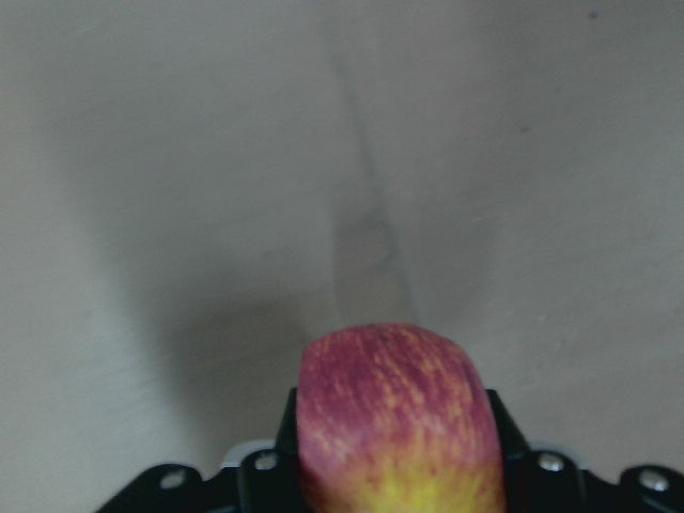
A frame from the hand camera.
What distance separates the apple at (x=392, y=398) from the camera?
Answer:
Seen from the camera, the apple at (x=392, y=398) lies at a depth of 4.5 inches.
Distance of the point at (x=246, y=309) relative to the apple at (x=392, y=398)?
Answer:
A straight line from the apple at (x=392, y=398) to the point at (x=246, y=309) would be 4.0 inches long.
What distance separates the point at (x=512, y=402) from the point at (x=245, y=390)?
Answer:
The real-world distance between the point at (x=512, y=402) and the point at (x=245, y=390) is approximately 4.4 inches.
